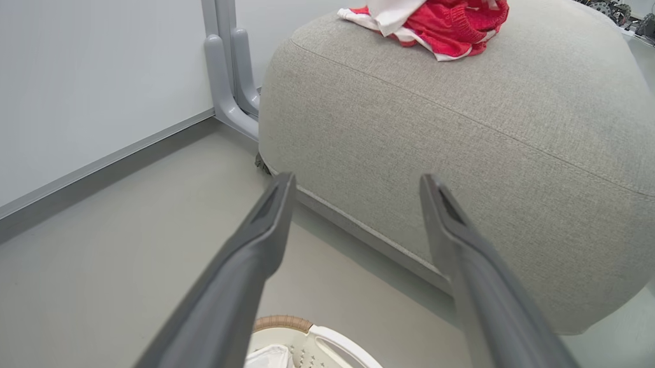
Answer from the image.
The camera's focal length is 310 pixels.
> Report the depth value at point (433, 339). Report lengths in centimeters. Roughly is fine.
48 centimeters
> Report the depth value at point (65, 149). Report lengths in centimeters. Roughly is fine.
50 centimeters
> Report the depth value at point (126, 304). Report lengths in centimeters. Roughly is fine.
46 centimeters
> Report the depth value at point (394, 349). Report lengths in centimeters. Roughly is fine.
46 centimeters
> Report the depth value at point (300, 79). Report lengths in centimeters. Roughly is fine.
41 centimeters
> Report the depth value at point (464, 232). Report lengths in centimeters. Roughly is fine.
8 centimeters
